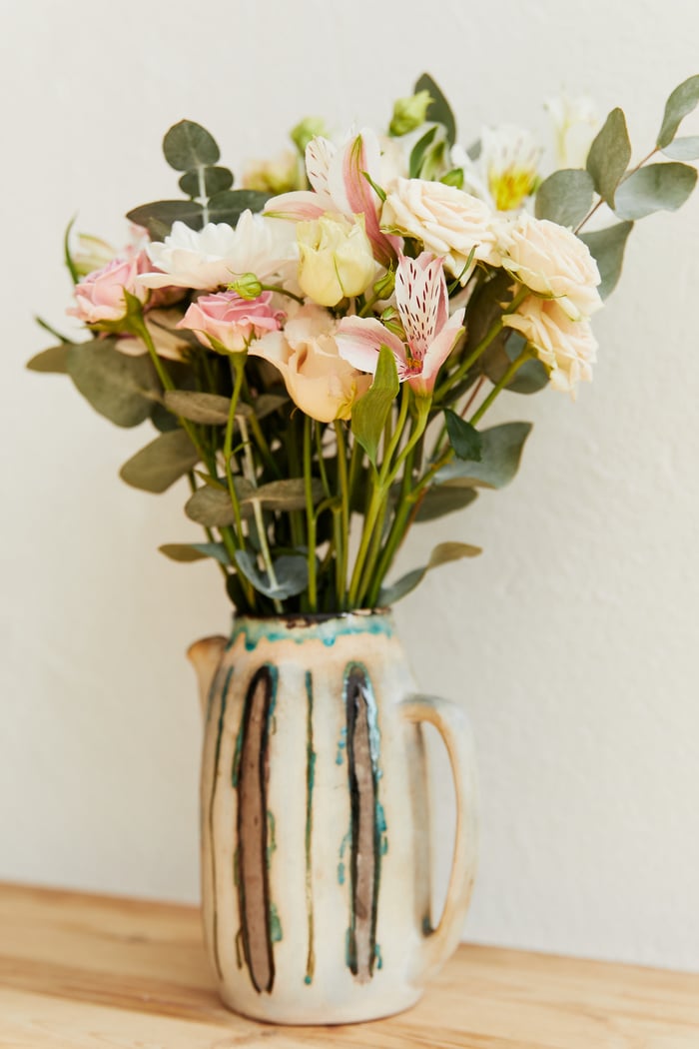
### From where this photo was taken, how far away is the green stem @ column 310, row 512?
82.3 cm.

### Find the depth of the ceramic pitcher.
82.1 cm.

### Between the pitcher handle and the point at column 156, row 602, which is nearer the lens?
The pitcher handle.

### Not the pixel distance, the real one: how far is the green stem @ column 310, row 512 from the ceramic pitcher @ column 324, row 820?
15.5 cm.

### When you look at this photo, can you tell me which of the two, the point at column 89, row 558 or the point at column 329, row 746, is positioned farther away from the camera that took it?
The point at column 89, row 558.

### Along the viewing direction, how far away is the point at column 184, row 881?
106.2 cm.

